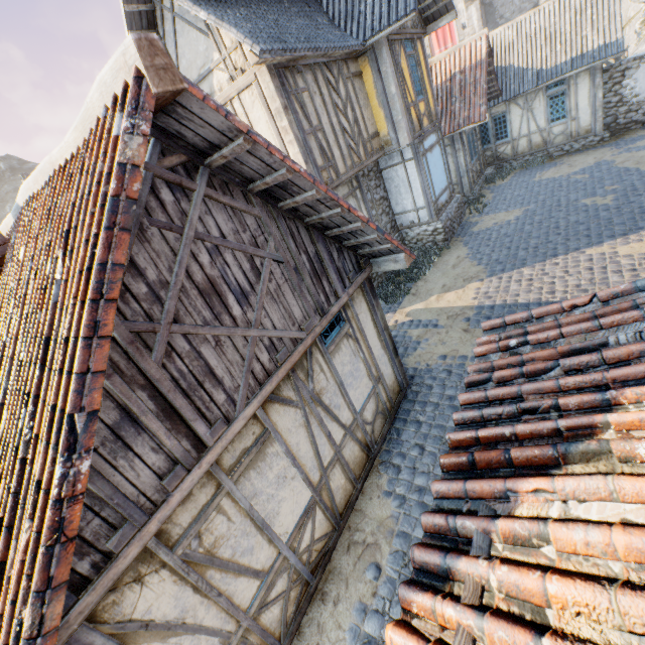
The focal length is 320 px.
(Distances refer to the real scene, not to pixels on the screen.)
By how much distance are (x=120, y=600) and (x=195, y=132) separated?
399 cm

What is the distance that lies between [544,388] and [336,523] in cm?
416

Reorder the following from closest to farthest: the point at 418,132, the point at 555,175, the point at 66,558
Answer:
the point at 66,558 < the point at 418,132 < the point at 555,175

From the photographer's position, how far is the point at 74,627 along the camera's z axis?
7.27 feet

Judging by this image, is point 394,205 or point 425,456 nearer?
point 425,456

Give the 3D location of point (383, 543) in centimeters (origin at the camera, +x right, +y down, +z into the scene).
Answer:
(89, 324, 472)

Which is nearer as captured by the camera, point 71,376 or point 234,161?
point 71,376

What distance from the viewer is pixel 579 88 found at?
49.1 ft

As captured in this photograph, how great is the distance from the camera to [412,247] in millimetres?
13359

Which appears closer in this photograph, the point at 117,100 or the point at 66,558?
the point at 66,558

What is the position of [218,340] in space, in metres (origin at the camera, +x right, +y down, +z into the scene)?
(-1.04, 0.18, 3.21)

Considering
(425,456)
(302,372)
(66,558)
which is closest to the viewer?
(66,558)

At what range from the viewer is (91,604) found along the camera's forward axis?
230 cm

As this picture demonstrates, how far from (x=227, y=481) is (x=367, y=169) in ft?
36.5

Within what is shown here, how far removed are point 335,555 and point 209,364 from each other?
377cm

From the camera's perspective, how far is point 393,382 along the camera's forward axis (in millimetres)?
6668

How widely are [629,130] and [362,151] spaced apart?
48.7 feet

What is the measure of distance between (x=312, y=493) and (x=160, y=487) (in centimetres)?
246

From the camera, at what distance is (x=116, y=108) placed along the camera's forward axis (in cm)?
231

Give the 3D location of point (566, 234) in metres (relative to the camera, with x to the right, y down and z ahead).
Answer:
(7.47, -2.69, 9.85)

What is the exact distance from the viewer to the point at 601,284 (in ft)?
24.4

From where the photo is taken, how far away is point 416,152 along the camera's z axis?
11375 millimetres

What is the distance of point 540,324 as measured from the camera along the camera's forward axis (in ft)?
8.36
